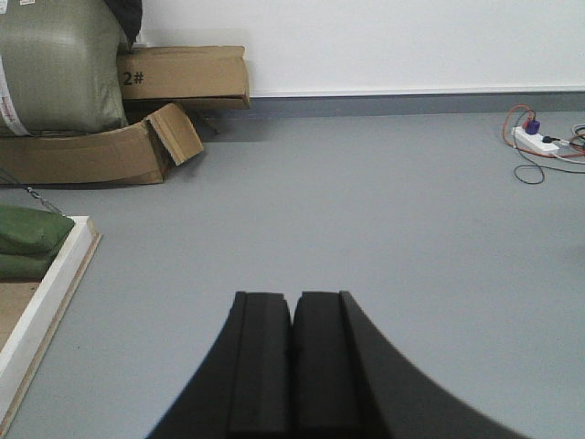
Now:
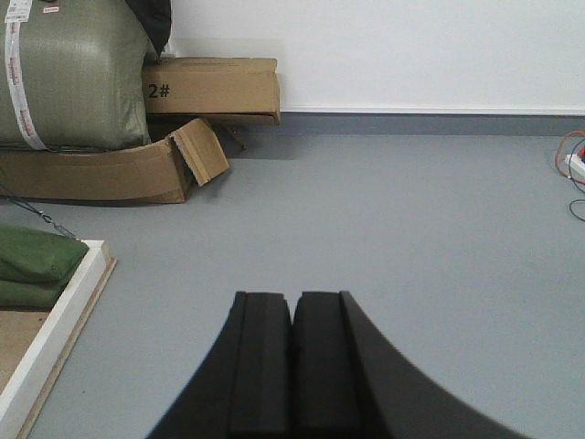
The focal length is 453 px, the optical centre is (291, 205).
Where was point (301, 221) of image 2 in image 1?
[273, 194]
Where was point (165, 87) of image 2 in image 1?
[139, 74]
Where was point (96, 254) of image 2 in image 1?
[82, 228]
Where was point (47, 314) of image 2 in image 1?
[39, 282]
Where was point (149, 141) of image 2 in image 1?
[126, 124]
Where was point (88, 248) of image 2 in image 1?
[74, 223]
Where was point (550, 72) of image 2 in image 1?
[495, 52]
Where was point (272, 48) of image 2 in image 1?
[239, 37]
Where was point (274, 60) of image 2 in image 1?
[242, 47]
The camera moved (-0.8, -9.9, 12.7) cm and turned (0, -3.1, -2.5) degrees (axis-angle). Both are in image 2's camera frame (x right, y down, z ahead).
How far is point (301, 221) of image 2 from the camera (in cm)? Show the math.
Match in image 1: (273, 194)
Lens distortion: small
Corrected for the turn = (273, 194) rotated by (0, 3.1, 2.5) degrees = (298, 194)
Disparity in y = 194 - 221 = -27 px
Pixels from centre = 194 - 205 = -11 px
Depth = (focal length · move down - pixels from centre · move ahead) / disparity = (453 · (-9.9) - (-11) · 12.7) / (-27) = (-4484.7 - (-139.7)) / (-27) = -4345 / (-27) = 160.9 cm
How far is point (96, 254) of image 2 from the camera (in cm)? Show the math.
Match in image 1: (82, 228)
Lens distortion: small
Corrected for the turn = (82, 228) rotated by (0, 3.1, 2.5) degrees = (110, 219)
Disparity in y = 219 - 254 = -35 px
Pixels from centre = 219 - 205 = 14 px
Depth = (focal length · move down - pixels from centre · move ahead) / disparity = (453 · (-9.9) - 14 · 12.7) / (-35) = (-4484.7 - 177.8) / (-35) = -4662.5 / (-35) = 133.2 cm
